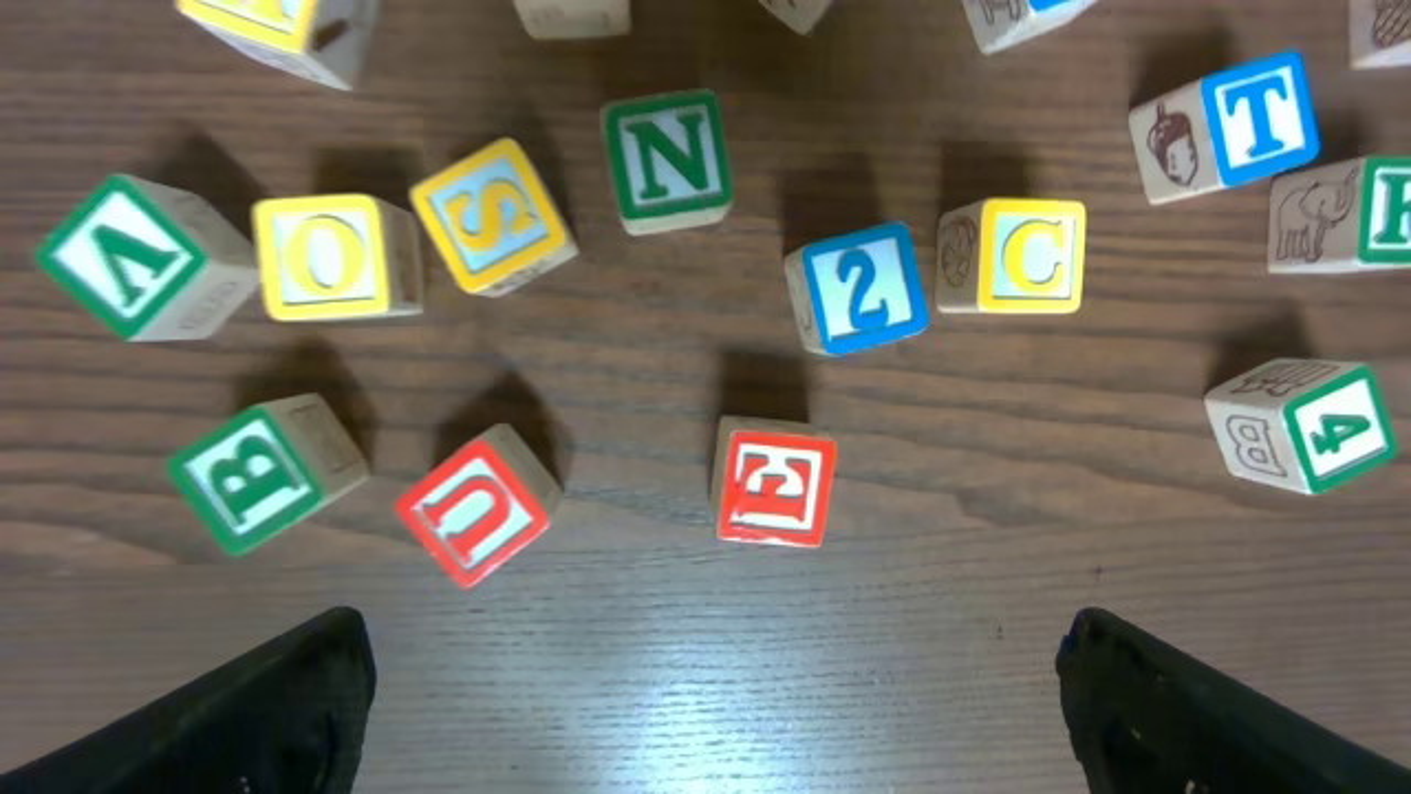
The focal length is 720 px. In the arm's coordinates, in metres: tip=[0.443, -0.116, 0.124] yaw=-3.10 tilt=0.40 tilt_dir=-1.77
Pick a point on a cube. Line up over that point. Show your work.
Cube: at (1301, 417)
Going straight down, the gripper lands at: (665, 480)
Error right in the image ≈ 0.181 m
Error up in the image ≈ 0.022 m
Image right, in the arm's axes = (cos(yaw), sin(yaw)) = (cos(-3.10), sin(-3.10)) = (-0.999, -0.042)
Image up, in the arm's axes = (-sin(yaw), cos(yaw)) = (0.042, -0.999)
Move = error right × image right + error up × image up = 0.181 × (-0.999, -0.042) + 0.022 × (0.042, -0.999) = (-0.180, -0.030) m
Goal = tip + move = (0.443, -0.116) + (-0.180, -0.030) = (0.263, -0.146) m
Distance to move = √((-0.180)² + (-0.030)²) = 0.182 m
Already lined up (within 0.02 m)? 0.182 ≥ 0.02, so no
